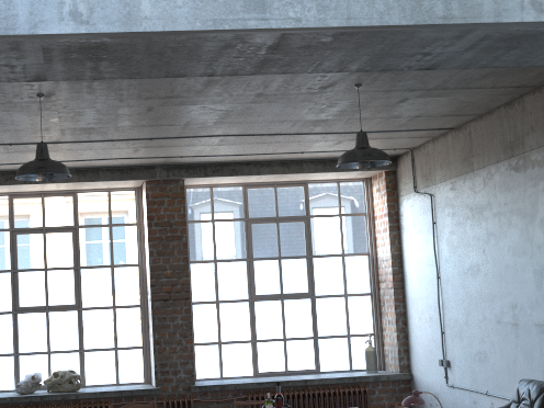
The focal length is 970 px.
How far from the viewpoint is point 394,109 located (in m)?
10.5

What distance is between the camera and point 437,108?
1066 centimetres

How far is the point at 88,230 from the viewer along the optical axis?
14.1 m

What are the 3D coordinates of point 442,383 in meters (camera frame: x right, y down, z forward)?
(2.17, 2.30, 12.74)

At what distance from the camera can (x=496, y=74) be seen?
30.1 feet

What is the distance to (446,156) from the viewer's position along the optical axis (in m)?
12.3

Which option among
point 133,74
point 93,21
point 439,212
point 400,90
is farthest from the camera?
point 439,212

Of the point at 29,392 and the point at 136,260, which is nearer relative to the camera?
the point at 29,392

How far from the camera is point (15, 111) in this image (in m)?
9.26

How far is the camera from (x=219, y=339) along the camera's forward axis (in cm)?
1423

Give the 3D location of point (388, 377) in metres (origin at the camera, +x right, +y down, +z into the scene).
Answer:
(1.61, 2.42, 13.78)

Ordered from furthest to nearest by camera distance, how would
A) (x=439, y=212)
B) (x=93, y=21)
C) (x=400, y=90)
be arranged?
(x=439, y=212) > (x=400, y=90) > (x=93, y=21)

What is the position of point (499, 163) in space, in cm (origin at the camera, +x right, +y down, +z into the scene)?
(243, -43, 1081)

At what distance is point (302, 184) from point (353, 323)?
2195 mm

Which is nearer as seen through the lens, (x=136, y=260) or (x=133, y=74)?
(x=133, y=74)

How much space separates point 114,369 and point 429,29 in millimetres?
9474

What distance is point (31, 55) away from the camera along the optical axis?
5.54 metres

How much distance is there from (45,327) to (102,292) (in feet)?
3.16

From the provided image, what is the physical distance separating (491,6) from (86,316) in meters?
9.57

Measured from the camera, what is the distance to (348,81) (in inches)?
356

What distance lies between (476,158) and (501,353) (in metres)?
2.21

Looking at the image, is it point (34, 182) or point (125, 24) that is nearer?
point (125, 24)

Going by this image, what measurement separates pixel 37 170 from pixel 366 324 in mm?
7528
